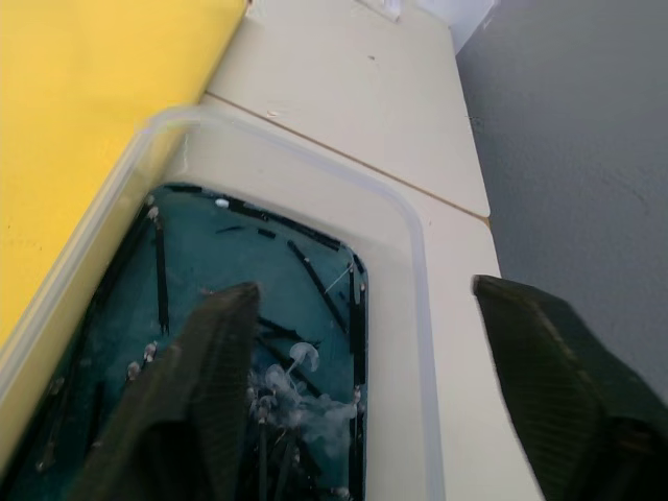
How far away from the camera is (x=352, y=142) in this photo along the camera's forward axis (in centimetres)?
37.4

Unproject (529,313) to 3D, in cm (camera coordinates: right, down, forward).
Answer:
(3.6, 1.1, 7.6)

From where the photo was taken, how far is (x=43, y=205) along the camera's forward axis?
0.202 meters

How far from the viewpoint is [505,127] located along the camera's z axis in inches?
19.54

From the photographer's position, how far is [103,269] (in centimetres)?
19.2

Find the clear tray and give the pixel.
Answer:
[418,270]

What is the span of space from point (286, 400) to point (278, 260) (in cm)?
8.2

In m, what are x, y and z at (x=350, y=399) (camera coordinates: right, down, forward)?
(0.008, 0.076, 0.213)

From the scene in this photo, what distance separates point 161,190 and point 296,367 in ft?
0.414

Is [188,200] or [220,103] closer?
[188,200]

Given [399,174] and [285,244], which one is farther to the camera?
[399,174]

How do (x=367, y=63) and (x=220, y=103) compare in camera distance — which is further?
(x=367, y=63)

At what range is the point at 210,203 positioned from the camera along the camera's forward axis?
0.803ft

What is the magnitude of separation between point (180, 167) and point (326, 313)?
0.409 ft

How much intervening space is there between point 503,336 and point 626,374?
2.5cm

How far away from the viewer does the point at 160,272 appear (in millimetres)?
209

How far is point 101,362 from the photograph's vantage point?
6.91 inches

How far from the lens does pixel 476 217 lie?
397mm
